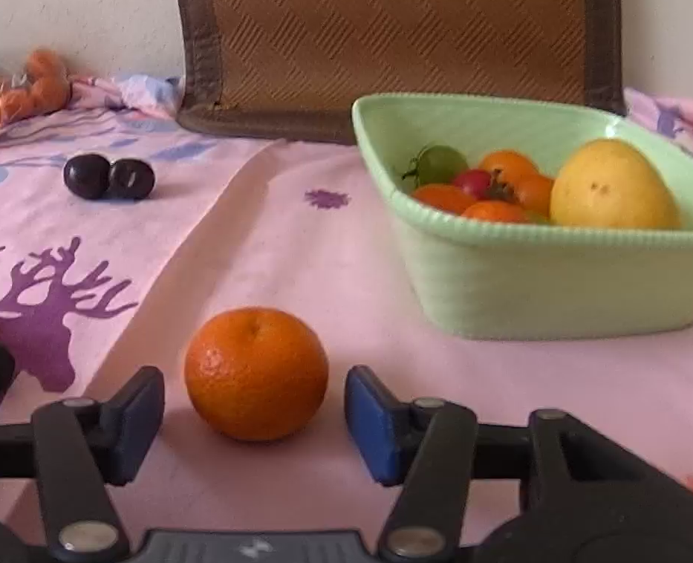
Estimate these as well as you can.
Prompt: Looking at this photo, would you say the yellow fruit at (612, 187) is nearer to the camera than pixel (88, 140)?
Response: Yes.

Prompt: Looking at this photo, would you say pixel (588, 156) is nearer to the camera than pixel (686, 2)?
Response: Yes.

Prompt: Looking at this photo, would you say pixel (498, 40) is nearer to the camera than the green basket at (562, 284)?
Response: No.

Prompt: Looking at this photo, would you say pixel (689, 143) is nearer to the camera than pixel (680, 323)?
Response: No.

Prompt: Distance of pixel (462, 382) from camera < 300 millimetres?
Response: Yes.

Prompt: How far apart, point to point, are the green basket at (562, 284) and pixel (462, 382)? Report lengths in millimeters.
Response: ~46 millimetres.

